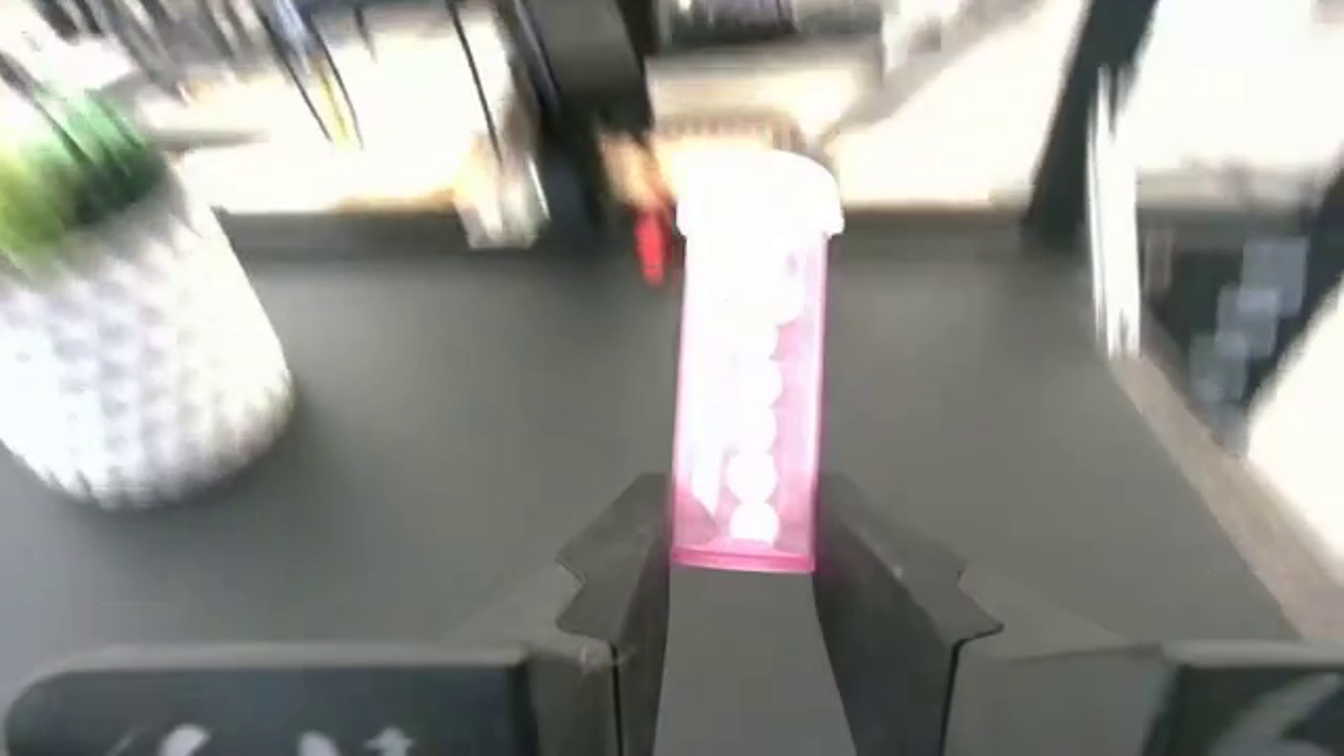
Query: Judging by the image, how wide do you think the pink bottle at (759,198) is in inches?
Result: 0.8 inches
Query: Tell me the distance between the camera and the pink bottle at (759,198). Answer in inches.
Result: 4.0 inches
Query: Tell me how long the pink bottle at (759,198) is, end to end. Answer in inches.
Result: 2.4 inches
